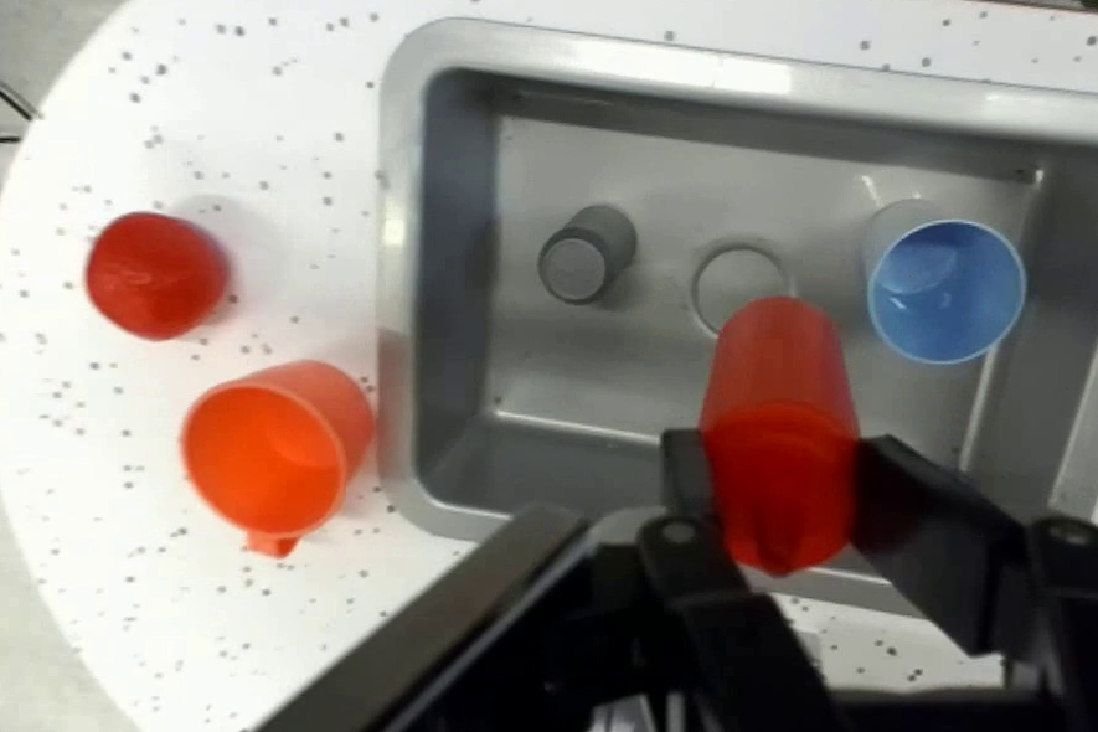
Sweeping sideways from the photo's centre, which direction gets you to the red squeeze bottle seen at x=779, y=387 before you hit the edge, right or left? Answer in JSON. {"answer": "right"}
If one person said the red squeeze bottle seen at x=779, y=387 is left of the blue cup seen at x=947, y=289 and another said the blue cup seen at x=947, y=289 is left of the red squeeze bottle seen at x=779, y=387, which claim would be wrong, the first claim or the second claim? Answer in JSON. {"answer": "the second claim"}
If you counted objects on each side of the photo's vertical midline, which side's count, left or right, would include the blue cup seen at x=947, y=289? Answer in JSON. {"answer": "right"}
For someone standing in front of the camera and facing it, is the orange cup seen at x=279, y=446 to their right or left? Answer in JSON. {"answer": "right"}
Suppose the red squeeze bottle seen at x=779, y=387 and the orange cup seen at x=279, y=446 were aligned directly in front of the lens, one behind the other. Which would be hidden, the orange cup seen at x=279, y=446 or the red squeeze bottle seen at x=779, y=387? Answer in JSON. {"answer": "the orange cup"}
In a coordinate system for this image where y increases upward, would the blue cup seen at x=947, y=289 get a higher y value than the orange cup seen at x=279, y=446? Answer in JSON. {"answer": "yes"}
